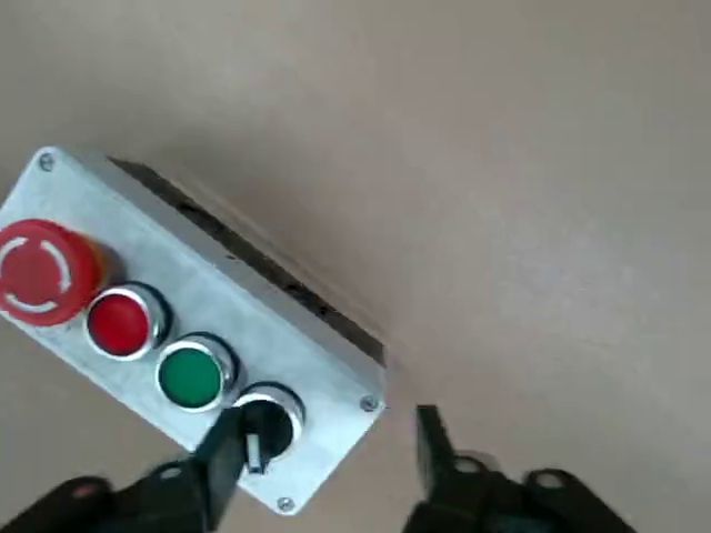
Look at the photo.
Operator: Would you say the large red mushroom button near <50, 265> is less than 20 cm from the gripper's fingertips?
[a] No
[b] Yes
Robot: [b]
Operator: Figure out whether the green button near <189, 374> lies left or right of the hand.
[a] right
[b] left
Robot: [b]
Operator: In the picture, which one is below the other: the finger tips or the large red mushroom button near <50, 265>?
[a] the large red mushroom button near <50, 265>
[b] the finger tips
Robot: [b]
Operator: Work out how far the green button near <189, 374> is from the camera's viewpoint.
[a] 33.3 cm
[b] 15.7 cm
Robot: [b]
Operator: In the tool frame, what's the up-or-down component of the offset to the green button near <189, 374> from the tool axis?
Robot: Up: 1.5 cm
